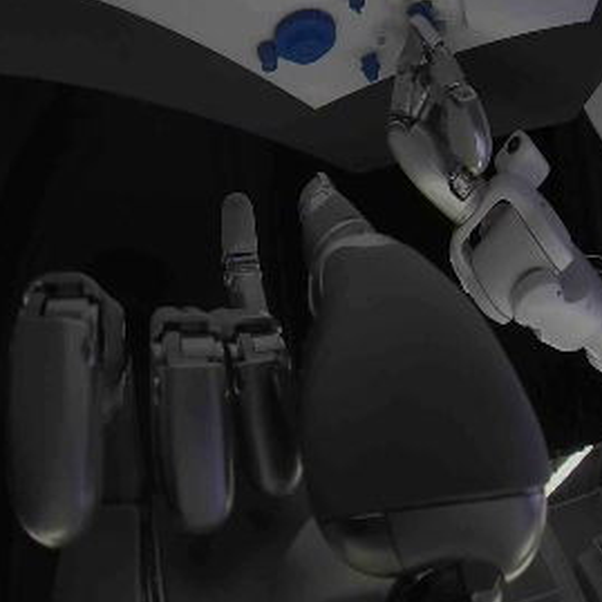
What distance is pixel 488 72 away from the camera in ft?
1.108

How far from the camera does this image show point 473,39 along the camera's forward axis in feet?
0.862

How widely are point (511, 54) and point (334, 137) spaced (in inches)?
13.89

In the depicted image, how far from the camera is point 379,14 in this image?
23.4 cm

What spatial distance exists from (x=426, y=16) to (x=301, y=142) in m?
0.377

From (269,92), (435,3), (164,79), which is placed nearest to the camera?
(435,3)

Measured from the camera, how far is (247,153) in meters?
0.874

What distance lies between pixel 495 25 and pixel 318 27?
202 millimetres

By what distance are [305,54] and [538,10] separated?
25.6cm

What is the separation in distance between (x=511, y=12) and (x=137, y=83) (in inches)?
16.14

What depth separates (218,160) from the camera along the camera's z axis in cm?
77.5

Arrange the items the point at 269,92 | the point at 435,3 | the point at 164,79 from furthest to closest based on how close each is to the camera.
1. the point at 269,92
2. the point at 164,79
3. the point at 435,3

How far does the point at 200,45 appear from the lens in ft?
0.796

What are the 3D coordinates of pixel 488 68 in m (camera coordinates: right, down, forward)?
(0.268, -0.262, 0.325)

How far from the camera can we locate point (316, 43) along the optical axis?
0.794 ft

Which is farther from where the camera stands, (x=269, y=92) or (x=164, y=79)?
(x=269, y=92)

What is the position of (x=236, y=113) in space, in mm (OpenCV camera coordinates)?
(-97, -221, 403)

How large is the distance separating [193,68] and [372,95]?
0.869ft

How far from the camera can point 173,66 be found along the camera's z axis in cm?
26.2

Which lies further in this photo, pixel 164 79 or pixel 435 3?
pixel 164 79

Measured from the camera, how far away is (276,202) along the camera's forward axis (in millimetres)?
1026

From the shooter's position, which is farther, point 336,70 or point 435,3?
point 336,70

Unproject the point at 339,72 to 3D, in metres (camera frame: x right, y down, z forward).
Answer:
(0.048, -0.231, 0.335)
